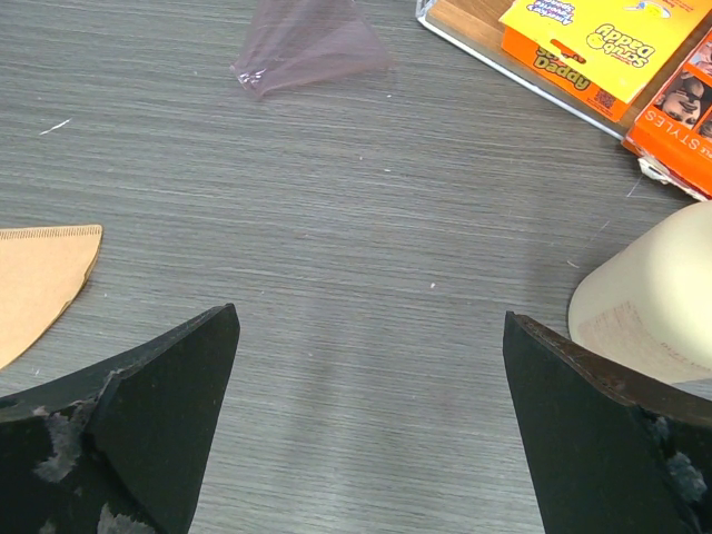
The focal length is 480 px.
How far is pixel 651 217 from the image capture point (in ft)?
1.067

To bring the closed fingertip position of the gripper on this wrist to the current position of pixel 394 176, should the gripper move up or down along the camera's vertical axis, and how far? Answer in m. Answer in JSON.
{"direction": "up", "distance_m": 0.083}

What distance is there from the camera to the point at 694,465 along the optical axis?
59 millimetres

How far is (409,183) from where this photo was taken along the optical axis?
344 mm

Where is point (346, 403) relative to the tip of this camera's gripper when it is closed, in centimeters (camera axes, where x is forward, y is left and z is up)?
(15.0, 0.9, -6.7)

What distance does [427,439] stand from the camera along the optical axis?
28.9 centimetres

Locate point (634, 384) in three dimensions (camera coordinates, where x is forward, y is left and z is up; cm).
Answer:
(8.7, -5.2, -2.2)

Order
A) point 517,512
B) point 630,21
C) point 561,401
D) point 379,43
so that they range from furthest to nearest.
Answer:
point 379,43
point 630,21
point 517,512
point 561,401

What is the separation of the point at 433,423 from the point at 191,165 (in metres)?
0.248

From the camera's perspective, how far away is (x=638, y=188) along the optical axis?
0.332 meters

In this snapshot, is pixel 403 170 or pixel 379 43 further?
pixel 379 43

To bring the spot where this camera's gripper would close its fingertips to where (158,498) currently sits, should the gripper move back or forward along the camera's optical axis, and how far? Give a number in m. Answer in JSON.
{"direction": "back", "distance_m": 0.048}

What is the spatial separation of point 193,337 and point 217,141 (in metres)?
0.274

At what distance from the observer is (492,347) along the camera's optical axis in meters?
0.304

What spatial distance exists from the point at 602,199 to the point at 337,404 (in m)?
0.230

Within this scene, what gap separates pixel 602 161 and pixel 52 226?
396 mm

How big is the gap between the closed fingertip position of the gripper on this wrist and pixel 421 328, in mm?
167

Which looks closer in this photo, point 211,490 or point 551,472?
point 551,472

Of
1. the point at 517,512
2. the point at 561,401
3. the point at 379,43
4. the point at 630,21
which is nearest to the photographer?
the point at 561,401

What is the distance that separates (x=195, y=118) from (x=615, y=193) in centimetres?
31.5

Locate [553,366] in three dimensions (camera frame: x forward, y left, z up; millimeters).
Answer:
(107, -45, -23)

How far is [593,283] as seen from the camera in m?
0.272

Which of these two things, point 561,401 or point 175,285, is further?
point 175,285

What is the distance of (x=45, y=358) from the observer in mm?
319

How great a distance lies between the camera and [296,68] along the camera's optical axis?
378 millimetres

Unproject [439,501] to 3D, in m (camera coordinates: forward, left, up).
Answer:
(0.279, -0.049, -0.137)

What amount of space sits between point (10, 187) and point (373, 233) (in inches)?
10.57
